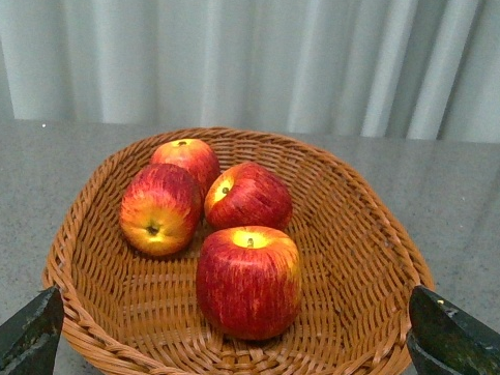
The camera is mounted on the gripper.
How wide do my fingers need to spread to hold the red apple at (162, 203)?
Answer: Something like 6.0 cm.
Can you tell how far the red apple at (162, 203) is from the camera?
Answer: Approximately 30.9 cm.
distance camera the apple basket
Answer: It's about 27.6 cm away.
